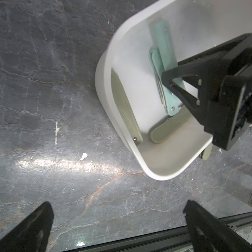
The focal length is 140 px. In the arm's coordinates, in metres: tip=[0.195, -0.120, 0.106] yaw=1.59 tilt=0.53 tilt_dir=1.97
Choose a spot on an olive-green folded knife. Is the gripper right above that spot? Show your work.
Olive-green folded knife: at (164, 128)
Spot straight below the gripper: (80, 150)
Offset right in the picture ≈ 0.129 m
Offset up in the picture ≈ 0.011 m
Picture right, in the arm's axes = (cos(yaw), sin(yaw)) = (cos(1.59), sin(1.59)) = (-0.019, 1.000)
Picture up, in the arm's axes = (-sin(yaw), cos(yaw)) = (-1.000, -0.019)
Move = offset right · picture right + offset up · picture up = 0.129 · (-0.019, 1.000) + 0.011 · (-1.000, -0.019) = (-0.013, 0.129) m
Target = tip + move = (0.195, -0.120) + (-0.013, 0.129) = (0.182, 0.009) m
Distance to move = √((-0.013)² + 0.129²) = 0.130 m
Lined up (within 0.02 m)? 0.130 ≥ 0.02, so no
